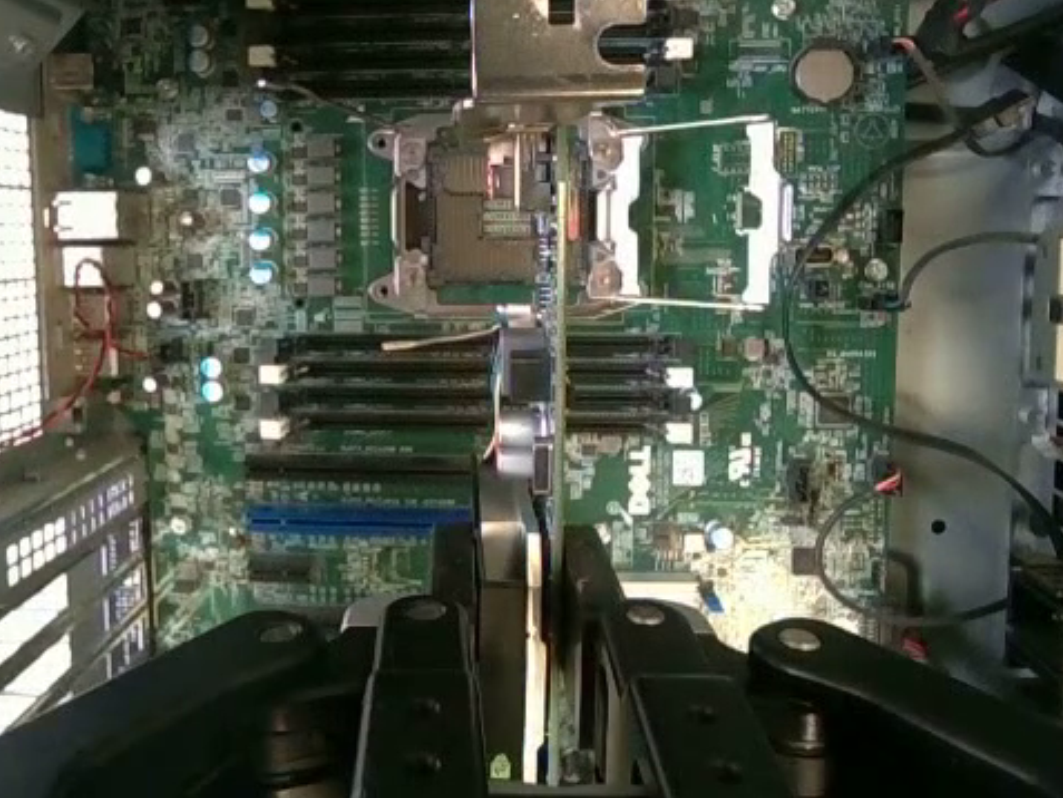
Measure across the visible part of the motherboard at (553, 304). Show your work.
Actual span ≈ 27.7 cm
Edge pixels: (121, 306), (868, 303)
Span in pixels = √((868 - 121)² + (306 - 303)²) = 747 px
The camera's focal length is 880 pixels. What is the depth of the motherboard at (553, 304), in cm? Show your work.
Distance = focal length × actual span / span in pixels = 880 × 27.7 / 747 = 32.6 cm
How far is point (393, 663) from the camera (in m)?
0.095
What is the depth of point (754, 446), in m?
0.324
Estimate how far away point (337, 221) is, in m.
0.329
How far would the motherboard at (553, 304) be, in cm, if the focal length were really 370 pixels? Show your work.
Distance = focal length × actual span / span in pixels = 370 × 27.7 / 747 = 13.7 cm
